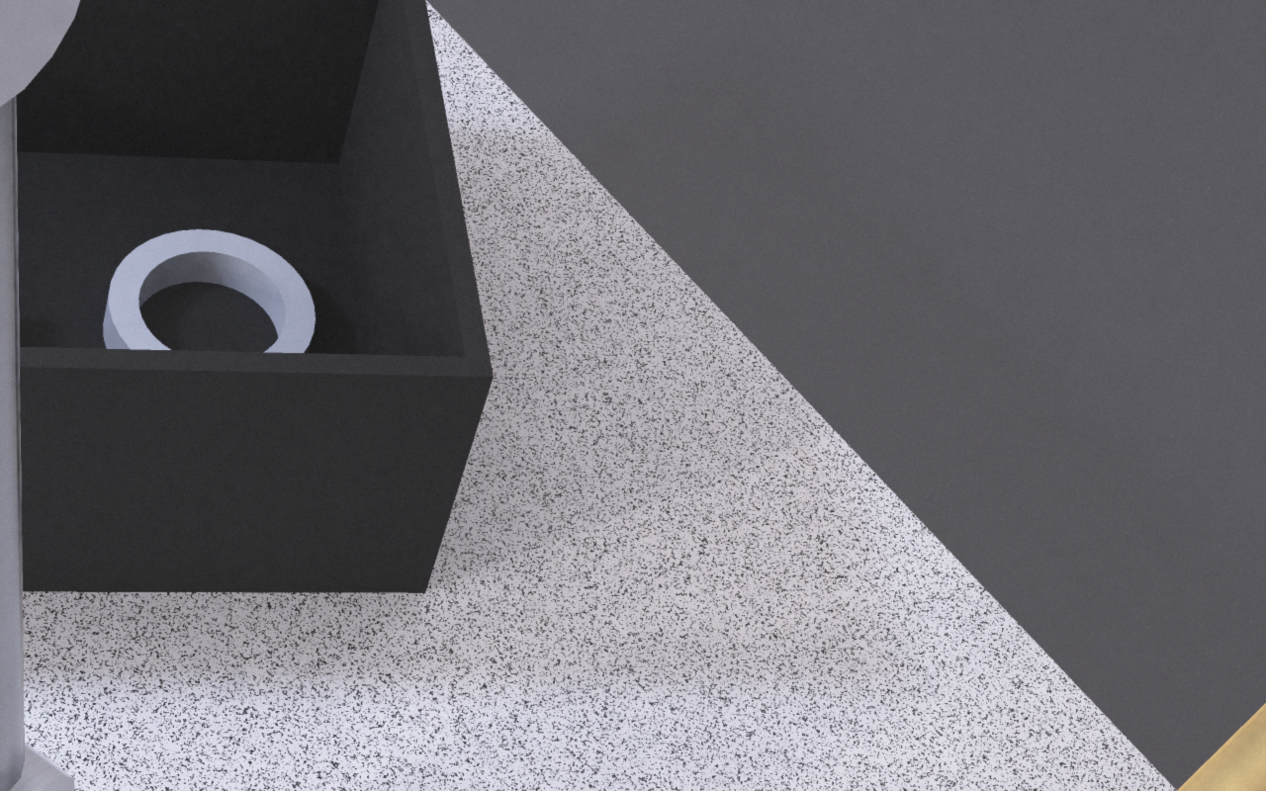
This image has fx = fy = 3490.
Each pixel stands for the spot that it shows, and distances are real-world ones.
What distance separates pixel 306,193 from pixel 316,724? A rough figure will do. Answer: 0.3 m
Roughly how far is pixel 183,128 from pixel 395,465 in the actual scene? A rough figure will do. Answer: 0.3 m
Checking: how far is pixel 710,411 from my camera right now? A rough figure will do. Answer: 1.9 m
At what distance from the camera does pixel 306,193 appear? A rough figure will do. Answer: 1.9 m
Range to pixel 289,58? A rough figure will do. Answer: 1.8 m
